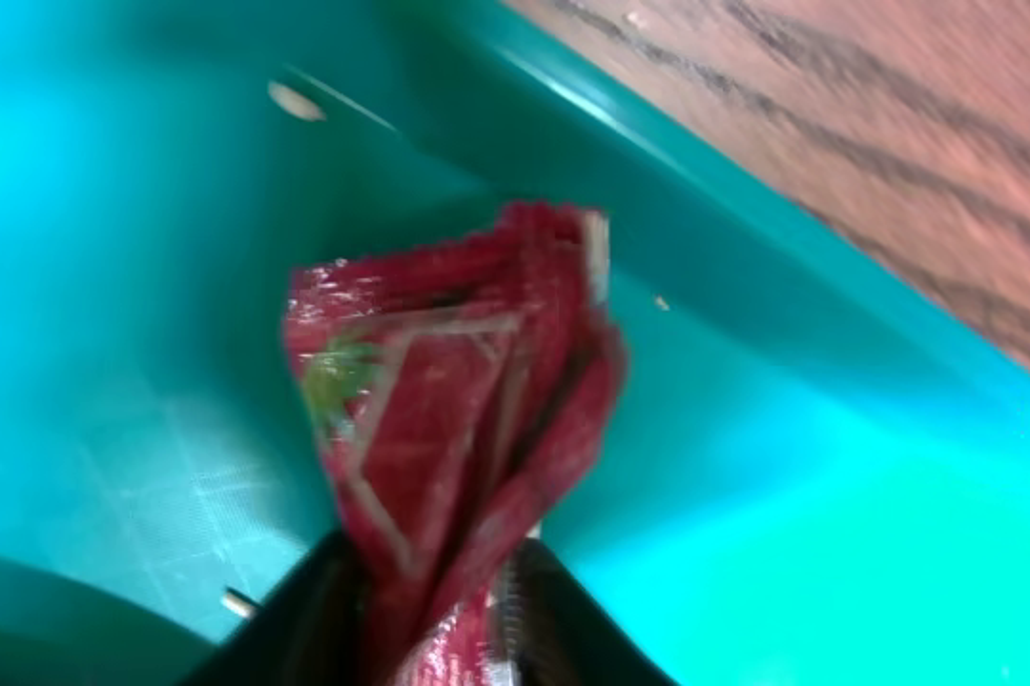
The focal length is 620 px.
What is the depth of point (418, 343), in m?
0.076
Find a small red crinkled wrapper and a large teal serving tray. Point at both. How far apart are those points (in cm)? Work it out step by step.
Small red crinkled wrapper: at (456, 349), depth ≈ 7.6 cm
Large teal serving tray: at (82, 197), depth ≈ 7.6 cm
Gap across the image ≈ 5.0 cm
Depth gap = 7.6 - 7.6 = 0.0 cm
Distance = √(gap across the image² + depth gap²) = √(5.0² + 0.0²) = 5.0 cm
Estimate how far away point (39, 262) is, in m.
0.079
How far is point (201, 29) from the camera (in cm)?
7.2
